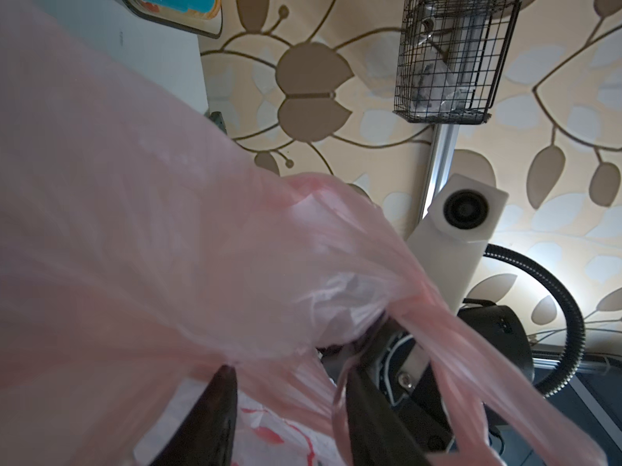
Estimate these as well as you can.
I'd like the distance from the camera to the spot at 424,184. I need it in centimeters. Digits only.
52.0
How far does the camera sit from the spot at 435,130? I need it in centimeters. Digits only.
47.1
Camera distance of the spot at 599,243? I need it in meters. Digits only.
0.552
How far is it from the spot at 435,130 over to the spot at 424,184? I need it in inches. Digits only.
3.7
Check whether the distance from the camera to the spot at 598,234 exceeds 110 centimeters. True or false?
false
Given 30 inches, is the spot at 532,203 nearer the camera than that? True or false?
true
